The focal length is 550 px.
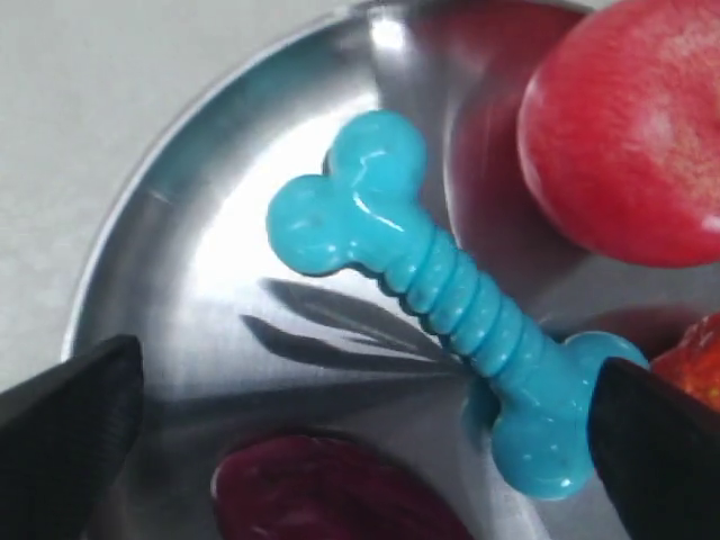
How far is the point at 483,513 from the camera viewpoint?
0.188 meters

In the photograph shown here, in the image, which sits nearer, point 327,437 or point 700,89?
point 700,89

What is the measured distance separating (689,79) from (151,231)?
154mm

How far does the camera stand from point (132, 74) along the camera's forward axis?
7.38 inches

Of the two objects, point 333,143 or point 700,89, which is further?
point 333,143

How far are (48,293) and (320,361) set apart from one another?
0.089 meters

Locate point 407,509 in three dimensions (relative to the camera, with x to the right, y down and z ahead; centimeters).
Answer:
(1.5, 8.0, 17.1)

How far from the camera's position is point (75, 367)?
0.321 ft

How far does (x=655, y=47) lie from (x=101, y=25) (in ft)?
0.555

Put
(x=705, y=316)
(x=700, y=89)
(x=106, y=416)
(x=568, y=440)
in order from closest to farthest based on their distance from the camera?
(x=106, y=416) < (x=700, y=89) < (x=568, y=440) < (x=705, y=316)

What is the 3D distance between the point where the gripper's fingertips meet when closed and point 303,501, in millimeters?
54

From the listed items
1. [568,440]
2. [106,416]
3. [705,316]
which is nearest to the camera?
[106,416]

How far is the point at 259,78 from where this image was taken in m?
0.177

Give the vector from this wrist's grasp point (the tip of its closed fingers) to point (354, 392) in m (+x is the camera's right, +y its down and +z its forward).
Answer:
(-0.003, 0.015, 0.065)

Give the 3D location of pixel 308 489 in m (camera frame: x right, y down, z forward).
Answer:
(-0.014, 0.069, 0.158)

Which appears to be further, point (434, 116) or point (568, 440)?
point (434, 116)

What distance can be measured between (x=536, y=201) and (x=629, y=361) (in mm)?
70

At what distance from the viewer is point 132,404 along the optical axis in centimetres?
11.5

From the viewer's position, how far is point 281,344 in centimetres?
18.2

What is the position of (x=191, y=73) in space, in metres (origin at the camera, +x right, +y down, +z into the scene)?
(-0.057, -0.059, 0.190)

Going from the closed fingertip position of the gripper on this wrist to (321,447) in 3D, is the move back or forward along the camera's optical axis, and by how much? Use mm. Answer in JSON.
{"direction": "forward", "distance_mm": 54}

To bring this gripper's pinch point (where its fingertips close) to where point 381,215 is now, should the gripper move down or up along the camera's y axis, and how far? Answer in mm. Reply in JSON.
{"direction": "up", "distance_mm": 43}

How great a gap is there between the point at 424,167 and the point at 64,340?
123mm

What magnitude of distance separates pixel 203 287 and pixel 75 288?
0.040 m

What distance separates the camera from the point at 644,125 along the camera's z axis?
0.139m

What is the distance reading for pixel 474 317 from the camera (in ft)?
0.563

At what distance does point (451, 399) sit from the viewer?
189mm
